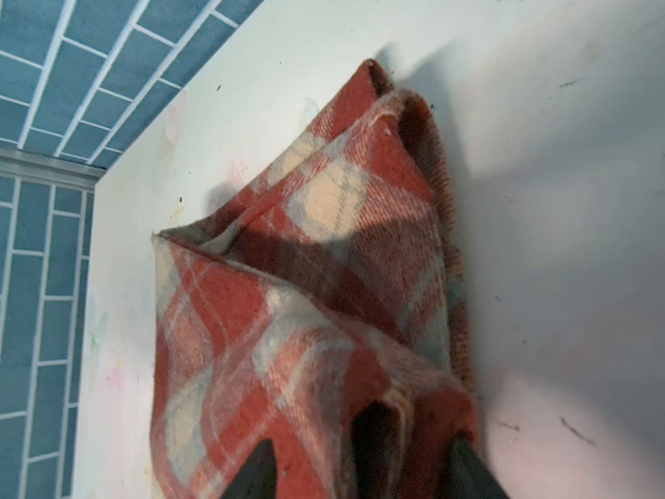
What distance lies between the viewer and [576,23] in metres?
0.109

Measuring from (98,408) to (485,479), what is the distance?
525 mm

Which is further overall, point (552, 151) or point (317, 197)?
point (317, 197)

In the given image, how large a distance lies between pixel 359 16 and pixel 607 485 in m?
0.206

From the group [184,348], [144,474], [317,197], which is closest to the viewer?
[317,197]

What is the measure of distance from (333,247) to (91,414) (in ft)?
1.618

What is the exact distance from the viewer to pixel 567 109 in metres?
0.109

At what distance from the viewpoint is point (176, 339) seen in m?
0.209

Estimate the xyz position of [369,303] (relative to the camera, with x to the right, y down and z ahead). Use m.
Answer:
(0.015, 0.020, 0.138)

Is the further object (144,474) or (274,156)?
(144,474)

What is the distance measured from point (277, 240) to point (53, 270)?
555 millimetres

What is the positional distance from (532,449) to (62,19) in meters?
0.434

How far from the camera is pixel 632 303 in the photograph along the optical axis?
0.092 m

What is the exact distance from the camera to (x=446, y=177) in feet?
0.432

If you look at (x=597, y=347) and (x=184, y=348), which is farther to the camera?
(x=184, y=348)

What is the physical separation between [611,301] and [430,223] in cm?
5.6

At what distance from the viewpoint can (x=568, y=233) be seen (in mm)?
105

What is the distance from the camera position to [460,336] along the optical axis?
0.122 meters

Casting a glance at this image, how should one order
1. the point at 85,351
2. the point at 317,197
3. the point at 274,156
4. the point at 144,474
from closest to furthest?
the point at 317,197 < the point at 274,156 < the point at 144,474 < the point at 85,351

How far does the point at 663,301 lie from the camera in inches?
3.46

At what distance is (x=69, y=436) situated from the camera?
560 mm

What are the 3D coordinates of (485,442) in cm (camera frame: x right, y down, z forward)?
(5.2, 6.1, 11.7)

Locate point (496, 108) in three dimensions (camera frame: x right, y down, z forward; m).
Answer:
(0.061, -0.048, 0.125)
